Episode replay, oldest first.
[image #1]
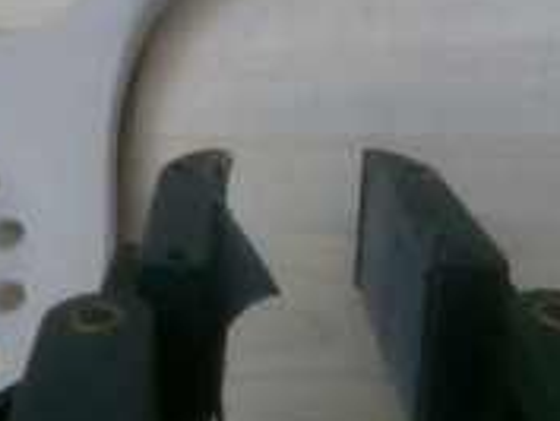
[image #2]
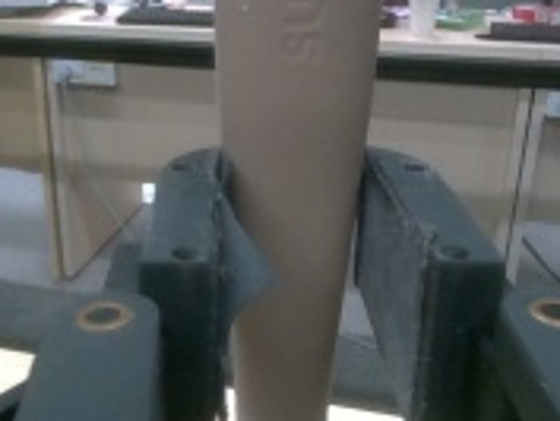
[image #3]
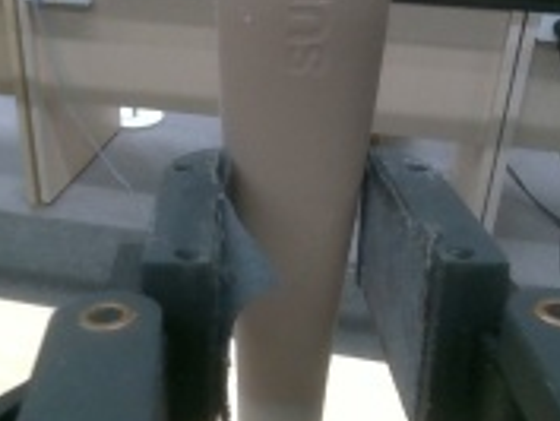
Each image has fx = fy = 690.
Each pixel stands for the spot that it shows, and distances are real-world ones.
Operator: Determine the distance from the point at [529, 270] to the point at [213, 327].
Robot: Approximately 1.76 m
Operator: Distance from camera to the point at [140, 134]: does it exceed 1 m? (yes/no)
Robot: Yes
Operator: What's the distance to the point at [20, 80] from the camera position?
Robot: Approximately 1.72 m
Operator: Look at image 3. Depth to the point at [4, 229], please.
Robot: Approximately 1.82 m
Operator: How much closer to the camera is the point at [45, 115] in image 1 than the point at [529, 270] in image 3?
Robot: 1.55 m
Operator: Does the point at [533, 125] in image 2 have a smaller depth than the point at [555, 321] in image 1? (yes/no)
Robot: No
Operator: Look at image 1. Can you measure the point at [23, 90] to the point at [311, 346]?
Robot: Approximately 0.10 m
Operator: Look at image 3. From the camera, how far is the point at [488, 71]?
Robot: Approximately 1.53 m
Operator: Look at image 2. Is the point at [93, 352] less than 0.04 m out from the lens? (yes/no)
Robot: No
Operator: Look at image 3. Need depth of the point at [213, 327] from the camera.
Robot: Approximately 0.08 m
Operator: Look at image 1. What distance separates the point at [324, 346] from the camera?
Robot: Approximately 0.16 m
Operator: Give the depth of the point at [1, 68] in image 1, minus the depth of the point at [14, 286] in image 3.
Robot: -1.45 m
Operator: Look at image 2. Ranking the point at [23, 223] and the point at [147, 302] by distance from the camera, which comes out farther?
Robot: The point at [23, 223]
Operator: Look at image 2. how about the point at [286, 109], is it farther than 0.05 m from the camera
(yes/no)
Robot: Yes
